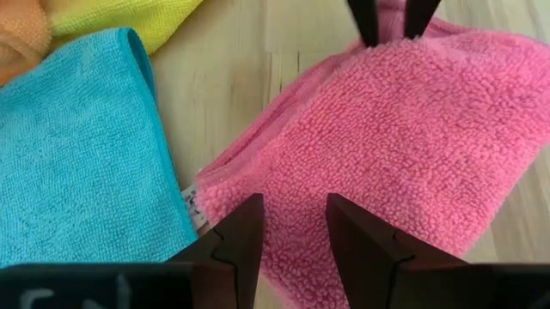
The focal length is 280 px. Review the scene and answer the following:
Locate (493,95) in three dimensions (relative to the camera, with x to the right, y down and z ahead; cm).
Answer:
(9.3, -2.5, 11.7)

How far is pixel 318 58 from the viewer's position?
0.166 m

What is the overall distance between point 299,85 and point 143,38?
0.103m

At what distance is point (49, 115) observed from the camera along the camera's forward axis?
0.153m

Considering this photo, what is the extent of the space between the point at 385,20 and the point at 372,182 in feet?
0.246

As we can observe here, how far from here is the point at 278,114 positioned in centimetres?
13.5

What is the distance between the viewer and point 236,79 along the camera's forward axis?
164 millimetres

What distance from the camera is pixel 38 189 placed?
0.463 ft

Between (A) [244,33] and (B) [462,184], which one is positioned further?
(A) [244,33]

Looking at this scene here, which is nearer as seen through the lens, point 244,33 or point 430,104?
point 430,104

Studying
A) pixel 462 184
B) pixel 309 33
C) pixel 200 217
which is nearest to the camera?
pixel 462 184

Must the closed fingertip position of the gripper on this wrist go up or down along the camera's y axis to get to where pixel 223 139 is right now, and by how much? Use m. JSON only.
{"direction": "up", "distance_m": 0.027}

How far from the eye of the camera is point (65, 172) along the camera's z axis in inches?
5.63

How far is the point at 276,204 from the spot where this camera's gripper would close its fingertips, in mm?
11

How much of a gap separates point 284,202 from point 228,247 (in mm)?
52

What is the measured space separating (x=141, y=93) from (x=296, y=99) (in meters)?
0.083

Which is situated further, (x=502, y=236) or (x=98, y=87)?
(x=98, y=87)

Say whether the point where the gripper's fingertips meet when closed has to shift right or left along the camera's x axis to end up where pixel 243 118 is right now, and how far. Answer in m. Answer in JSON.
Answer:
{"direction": "left", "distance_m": 0.028}

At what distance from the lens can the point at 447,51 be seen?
125 mm

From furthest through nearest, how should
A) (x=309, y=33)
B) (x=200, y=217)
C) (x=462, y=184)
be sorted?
(x=309, y=33), (x=200, y=217), (x=462, y=184)

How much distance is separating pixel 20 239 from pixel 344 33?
20.5 cm

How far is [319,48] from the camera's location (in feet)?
0.552

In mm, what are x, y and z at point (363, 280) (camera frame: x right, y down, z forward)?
(24, 34, 75)

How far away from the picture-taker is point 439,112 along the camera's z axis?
0.121 meters

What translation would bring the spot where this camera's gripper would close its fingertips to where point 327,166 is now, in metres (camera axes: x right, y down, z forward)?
(0.012, -0.014, 0.008)

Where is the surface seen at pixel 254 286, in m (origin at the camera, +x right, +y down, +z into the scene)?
(-0.006, 0.041, 0.086)

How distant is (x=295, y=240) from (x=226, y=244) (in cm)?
4.9
